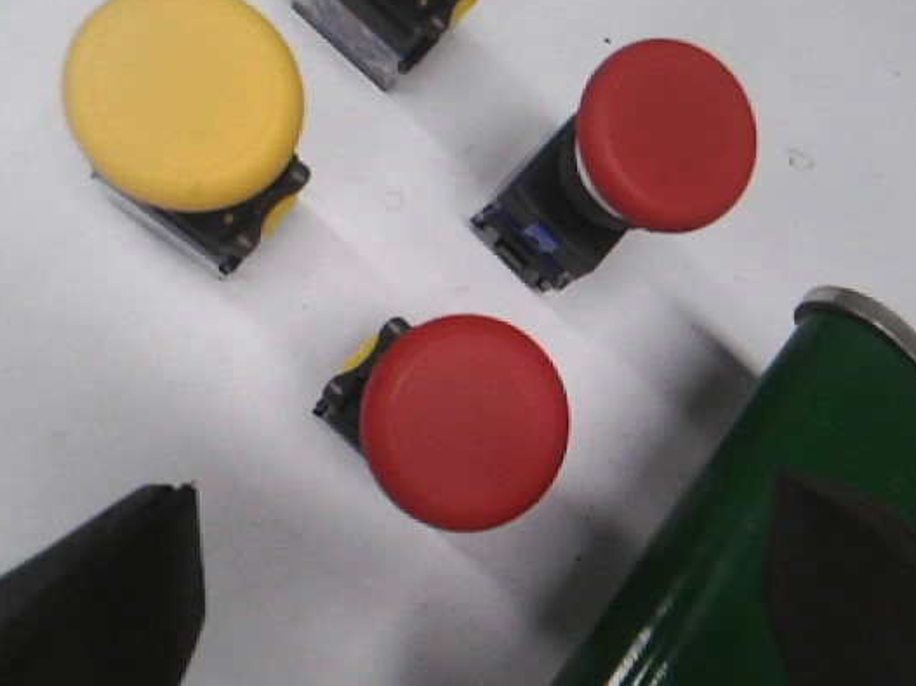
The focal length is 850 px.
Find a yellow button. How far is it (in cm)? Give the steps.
Location: (183, 91)
Endpoints: (103, 176), (263, 16)
Span in pixels = √((263 − 103)² + (176 − 16)²) = 226 px
Real span ≈ 3.9 cm
Depth = focal length × real span / span in pixels = 850 × 3.9 / 226 = 14.7 cm
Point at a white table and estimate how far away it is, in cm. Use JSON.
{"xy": [30, 415], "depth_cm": 19.9}
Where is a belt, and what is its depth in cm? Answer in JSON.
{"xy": [762, 657], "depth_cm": 16.9}
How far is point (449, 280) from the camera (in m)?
0.231
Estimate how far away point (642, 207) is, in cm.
16.5
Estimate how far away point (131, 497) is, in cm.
9.9
